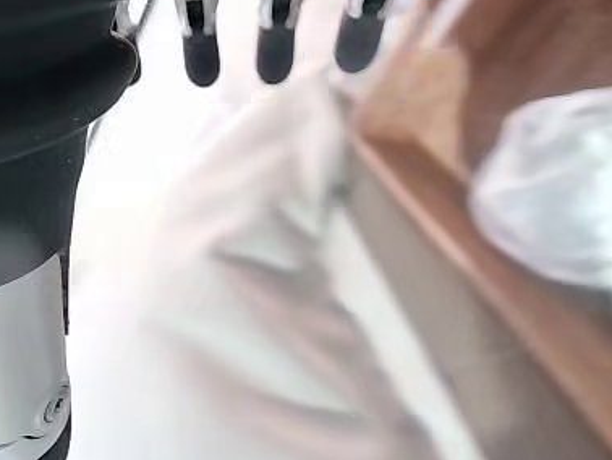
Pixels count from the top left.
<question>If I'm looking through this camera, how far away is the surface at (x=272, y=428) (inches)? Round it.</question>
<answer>13 inches, roughly.</answer>
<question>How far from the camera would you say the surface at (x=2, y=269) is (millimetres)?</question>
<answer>69 millimetres, roughly.</answer>
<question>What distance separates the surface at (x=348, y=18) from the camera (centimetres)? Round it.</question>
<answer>Approximately 16 centimetres.</answer>
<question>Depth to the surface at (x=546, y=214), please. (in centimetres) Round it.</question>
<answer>Its depth is about 36 centimetres.</answer>
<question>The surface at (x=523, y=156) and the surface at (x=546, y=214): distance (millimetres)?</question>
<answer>40 millimetres or so.</answer>
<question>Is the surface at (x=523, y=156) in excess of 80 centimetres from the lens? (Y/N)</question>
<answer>N</answer>
